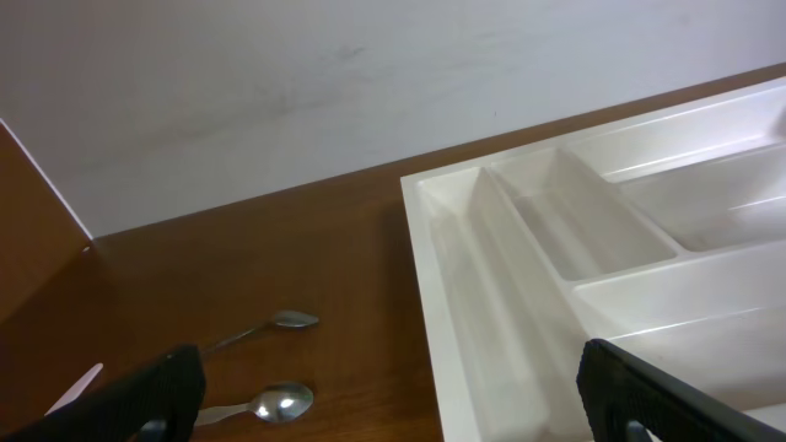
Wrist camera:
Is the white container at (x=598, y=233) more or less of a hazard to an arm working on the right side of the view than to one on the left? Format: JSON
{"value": "more"}

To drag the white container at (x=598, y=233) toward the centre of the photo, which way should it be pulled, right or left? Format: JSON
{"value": "left"}

